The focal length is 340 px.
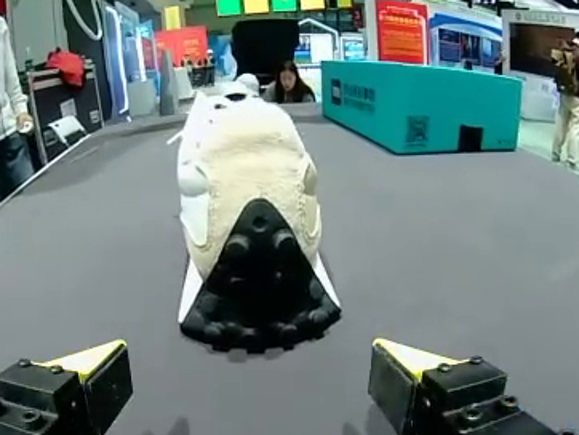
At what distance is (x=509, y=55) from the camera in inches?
190.29

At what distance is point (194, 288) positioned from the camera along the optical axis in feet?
0.621

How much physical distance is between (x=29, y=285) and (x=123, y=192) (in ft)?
0.642

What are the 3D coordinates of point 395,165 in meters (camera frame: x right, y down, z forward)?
(0.148, -0.072, 0.451)

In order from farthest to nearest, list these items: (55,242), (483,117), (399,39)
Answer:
(399,39)
(483,117)
(55,242)

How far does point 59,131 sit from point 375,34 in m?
6.206

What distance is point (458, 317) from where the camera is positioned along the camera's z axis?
0.186 m

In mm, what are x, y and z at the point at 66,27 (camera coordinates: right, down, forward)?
(-2985, -2685, 3398)

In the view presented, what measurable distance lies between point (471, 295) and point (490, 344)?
1.82 inches

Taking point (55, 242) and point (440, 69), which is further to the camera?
point (440, 69)

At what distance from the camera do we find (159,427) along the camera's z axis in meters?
0.124

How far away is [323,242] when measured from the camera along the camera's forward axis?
274 mm

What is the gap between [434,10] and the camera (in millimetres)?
5602

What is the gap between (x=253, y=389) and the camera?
0.148 metres

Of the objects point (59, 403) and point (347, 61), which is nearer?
point (59, 403)

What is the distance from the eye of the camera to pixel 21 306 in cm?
19.1

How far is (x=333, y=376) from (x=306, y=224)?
0.077 metres

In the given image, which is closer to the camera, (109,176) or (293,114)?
(109,176)

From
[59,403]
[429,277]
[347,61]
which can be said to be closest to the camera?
[59,403]

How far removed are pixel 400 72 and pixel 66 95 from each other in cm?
229.6

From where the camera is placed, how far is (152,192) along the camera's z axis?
386mm

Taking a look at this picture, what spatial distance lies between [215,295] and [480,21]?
7.796 meters

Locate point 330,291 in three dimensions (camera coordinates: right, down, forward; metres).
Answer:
(0.025, 0.045, 0.202)
